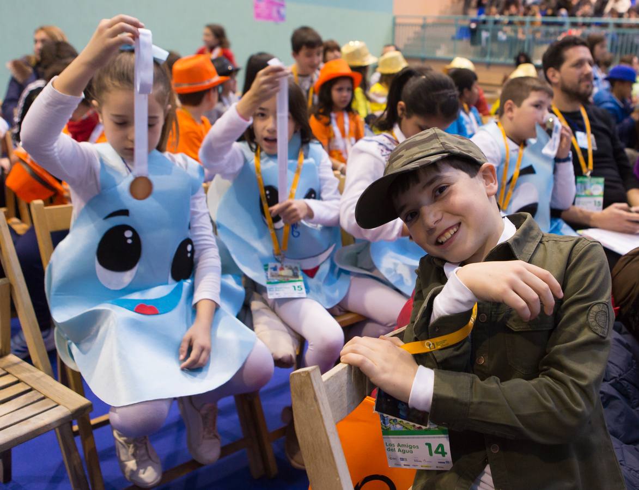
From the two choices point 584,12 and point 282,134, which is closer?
point 282,134

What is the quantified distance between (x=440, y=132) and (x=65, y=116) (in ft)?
3.20

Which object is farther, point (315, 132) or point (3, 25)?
point (3, 25)

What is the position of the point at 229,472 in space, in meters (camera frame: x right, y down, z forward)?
(-0.33, 0.82, 2.14)

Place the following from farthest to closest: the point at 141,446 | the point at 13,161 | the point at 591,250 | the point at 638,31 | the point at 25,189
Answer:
the point at 638,31 → the point at 13,161 → the point at 25,189 → the point at 141,446 → the point at 591,250

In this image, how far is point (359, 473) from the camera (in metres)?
1.33

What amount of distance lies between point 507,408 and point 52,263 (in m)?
1.36

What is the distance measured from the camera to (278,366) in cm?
192

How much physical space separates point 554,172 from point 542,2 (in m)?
13.6

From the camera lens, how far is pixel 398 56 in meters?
6.07

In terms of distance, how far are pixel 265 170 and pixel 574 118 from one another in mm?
1856

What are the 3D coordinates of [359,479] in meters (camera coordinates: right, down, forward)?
(0.09, 0.53, 1.33)

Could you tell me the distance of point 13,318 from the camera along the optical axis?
3246mm

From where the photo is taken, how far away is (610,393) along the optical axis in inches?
57.1

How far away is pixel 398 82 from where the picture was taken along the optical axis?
2.51 m

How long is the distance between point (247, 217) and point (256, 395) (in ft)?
2.11

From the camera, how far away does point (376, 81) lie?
7.43 meters

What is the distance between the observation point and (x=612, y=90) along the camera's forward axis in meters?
6.21

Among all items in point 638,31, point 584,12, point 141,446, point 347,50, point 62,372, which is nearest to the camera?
point 141,446

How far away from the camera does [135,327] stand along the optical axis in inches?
64.7

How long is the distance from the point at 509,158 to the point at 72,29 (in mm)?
6412

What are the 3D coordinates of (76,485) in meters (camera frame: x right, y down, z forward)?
(-0.65, 0.64, 1.58)

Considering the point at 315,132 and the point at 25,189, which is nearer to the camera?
the point at 25,189
